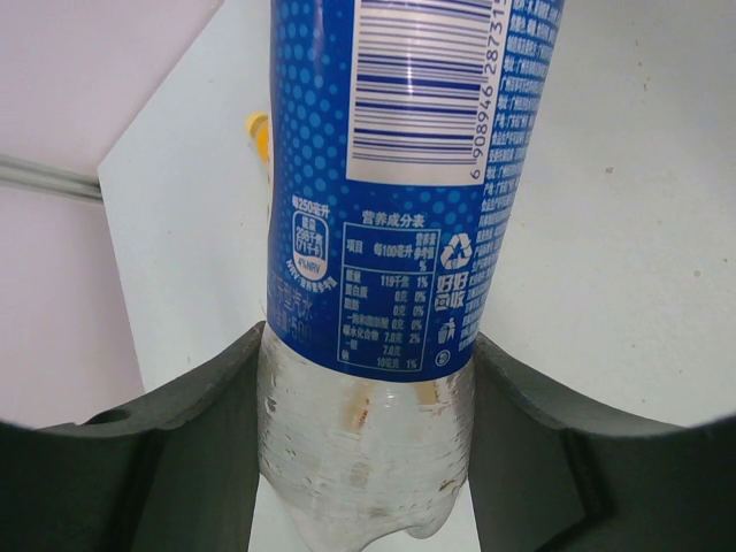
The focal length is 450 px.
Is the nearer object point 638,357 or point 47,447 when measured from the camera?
point 47,447

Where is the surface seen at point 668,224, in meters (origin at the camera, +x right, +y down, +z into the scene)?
(0.182, -0.034, 0.273)

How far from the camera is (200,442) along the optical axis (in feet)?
0.272

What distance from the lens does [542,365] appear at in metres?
0.309

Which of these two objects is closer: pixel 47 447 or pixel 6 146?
pixel 47 447

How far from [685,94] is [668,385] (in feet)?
0.584

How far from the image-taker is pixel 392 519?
104 mm

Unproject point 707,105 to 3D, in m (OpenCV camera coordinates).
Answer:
(0.202, -0.105, 0.267)

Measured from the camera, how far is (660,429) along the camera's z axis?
2.70 inches

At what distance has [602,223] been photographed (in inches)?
11.60

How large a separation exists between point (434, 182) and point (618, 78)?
292 millimetres

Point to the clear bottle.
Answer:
(391, 207)

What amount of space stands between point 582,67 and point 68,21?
1.823 feet

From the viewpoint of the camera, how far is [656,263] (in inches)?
10.86

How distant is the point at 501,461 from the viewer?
0.321 feet

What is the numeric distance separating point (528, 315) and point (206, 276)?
0.372 m

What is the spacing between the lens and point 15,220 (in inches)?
24.85
